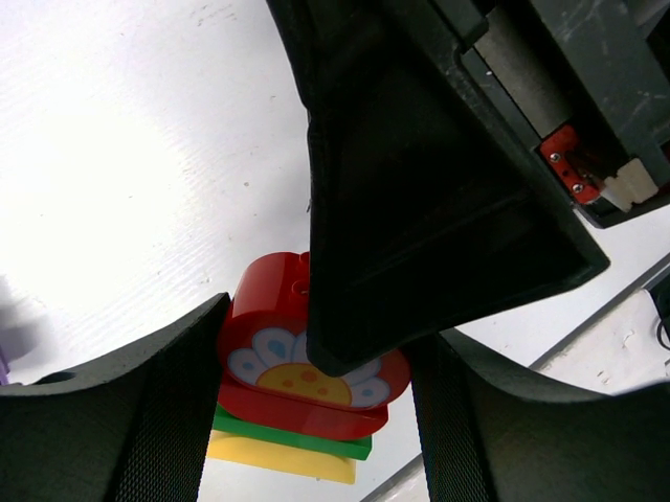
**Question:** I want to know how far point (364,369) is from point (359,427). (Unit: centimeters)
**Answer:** They're about 3.0 centimeters apart.

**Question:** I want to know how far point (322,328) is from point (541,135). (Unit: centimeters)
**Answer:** They're about 7.0 centimeters apart.

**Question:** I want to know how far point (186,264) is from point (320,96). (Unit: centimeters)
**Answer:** They're about 24.4 centimeters apart.

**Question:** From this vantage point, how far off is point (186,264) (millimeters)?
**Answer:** 293 millimeters from the camera.

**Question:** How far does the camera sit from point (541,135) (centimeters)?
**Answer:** It's about 7.5 centimeters away.

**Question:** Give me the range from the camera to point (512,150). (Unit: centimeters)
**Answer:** About 6.8 centimeters from the camera.

